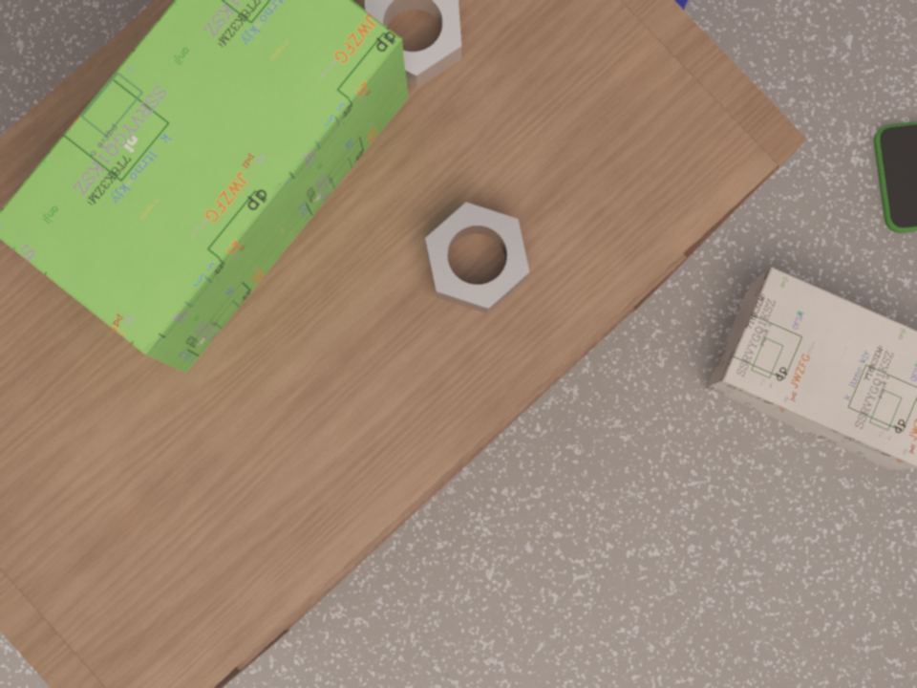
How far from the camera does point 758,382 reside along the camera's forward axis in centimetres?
90.6

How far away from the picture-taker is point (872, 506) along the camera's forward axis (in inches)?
37.91

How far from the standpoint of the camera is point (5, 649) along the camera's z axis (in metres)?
0.952

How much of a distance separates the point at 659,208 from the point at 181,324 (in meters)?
0.173

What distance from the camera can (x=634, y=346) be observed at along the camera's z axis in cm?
97.2

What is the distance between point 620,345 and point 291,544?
0.478 meters

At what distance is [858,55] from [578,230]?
0.522m

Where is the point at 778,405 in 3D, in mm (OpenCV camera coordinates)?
(189, 36, 908)

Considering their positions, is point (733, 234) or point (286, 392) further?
point (733, 234)

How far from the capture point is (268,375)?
0.533 meters

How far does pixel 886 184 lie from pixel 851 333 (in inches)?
4.78

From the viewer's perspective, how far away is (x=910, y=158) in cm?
97.6

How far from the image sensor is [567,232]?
0.538m

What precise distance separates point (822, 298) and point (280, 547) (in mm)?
483

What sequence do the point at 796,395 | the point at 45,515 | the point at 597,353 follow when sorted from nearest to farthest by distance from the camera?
the point at 45,515
the point at 796,395
the point at 597,353

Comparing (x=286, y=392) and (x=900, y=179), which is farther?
(x=900, y=179)

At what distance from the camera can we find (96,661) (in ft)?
1.716

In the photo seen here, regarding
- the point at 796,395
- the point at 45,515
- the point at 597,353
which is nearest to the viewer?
the point at 45,515

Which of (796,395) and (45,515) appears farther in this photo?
(796,395)

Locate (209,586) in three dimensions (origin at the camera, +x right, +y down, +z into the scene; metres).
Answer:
(-0.085, 0.083, 0.526)

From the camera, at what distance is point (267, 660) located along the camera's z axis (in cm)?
95.2

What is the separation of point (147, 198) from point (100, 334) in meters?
0.085

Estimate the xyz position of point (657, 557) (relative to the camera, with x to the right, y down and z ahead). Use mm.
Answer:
(124, 133, 959)
